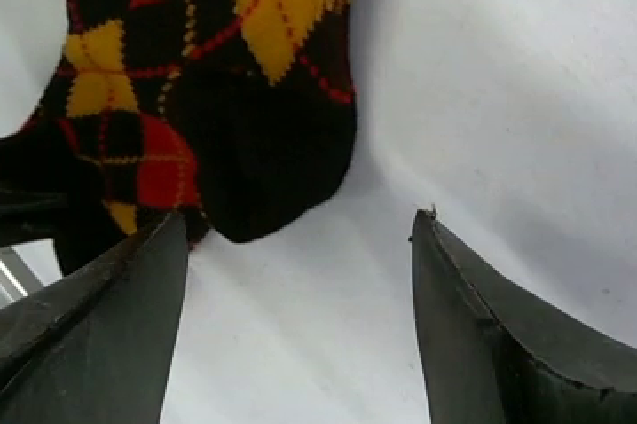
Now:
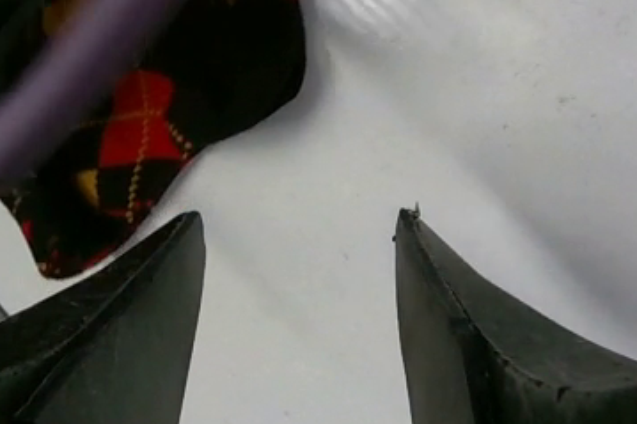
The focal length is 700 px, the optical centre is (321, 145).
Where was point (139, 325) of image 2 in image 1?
on the gripper
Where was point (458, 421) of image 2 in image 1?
on the gripper
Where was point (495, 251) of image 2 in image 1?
hidden
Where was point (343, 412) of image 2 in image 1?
out of view
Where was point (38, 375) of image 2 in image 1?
on the gripper
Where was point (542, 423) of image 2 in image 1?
on the gripper
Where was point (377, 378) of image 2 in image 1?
out of view
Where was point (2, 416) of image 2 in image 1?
on the gripper
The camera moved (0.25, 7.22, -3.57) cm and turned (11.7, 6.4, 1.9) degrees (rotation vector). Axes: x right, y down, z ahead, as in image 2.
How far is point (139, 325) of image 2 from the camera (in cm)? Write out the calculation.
Match in image 1: it moves with the camera, so can't triangulate
Depth by eye: about 10.1 cm
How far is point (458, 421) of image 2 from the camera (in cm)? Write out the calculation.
Match in image 1: it moves with the camera, so can't triangulate
Depth by eye: about 7.9 cm
